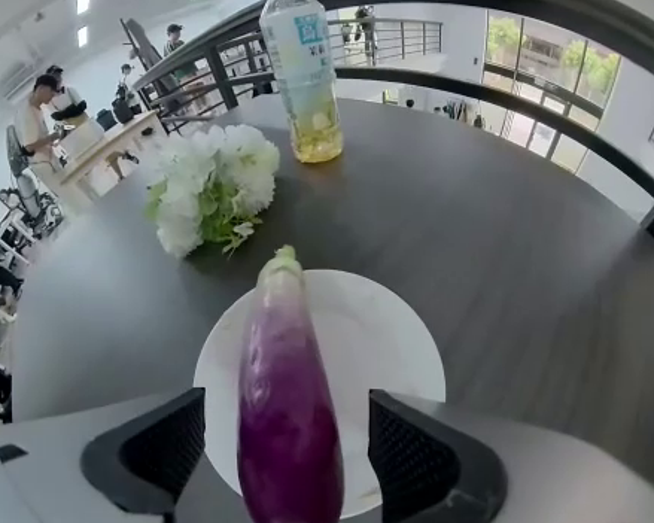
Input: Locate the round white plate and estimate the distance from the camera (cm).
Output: x=401, y=337, 13.8 centimeters
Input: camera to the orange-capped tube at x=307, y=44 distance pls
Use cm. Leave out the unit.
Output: No orange-capped tube in this image
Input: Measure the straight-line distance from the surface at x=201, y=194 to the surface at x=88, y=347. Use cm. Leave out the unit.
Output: 20.7
